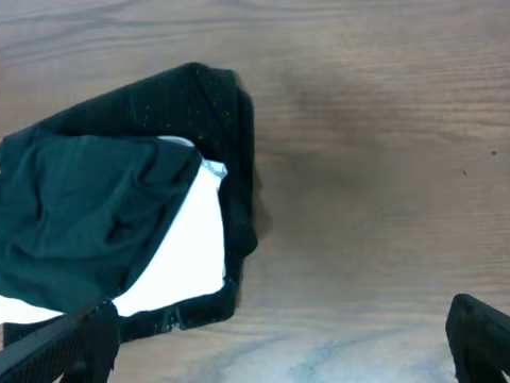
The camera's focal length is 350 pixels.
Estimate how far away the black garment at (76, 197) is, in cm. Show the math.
Physical span ~ 13.2 cm
Edge pixels: (24, 301), (107, 138)
Apparent span = sqrt((107 - 24)**2 + (301 - 138)**2) = 183 px
Depth = focal length * physical span / apparent span = 350 * 13.2 / 183 = 25.2 cm
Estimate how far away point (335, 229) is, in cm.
35.4
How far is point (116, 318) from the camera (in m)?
0.095
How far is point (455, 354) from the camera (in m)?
0.091
